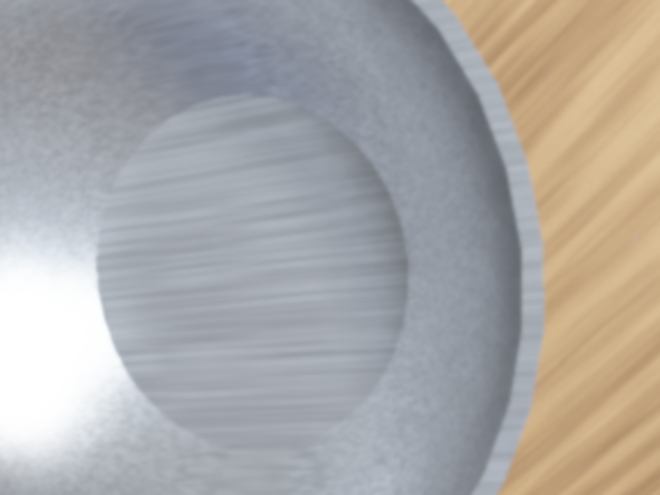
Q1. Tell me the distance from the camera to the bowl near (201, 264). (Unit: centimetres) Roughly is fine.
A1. 19 centimetres.

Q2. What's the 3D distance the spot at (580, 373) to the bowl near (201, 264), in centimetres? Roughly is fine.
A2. 8 centimetres.

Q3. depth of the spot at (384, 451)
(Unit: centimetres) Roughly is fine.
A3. 17 centimetres.

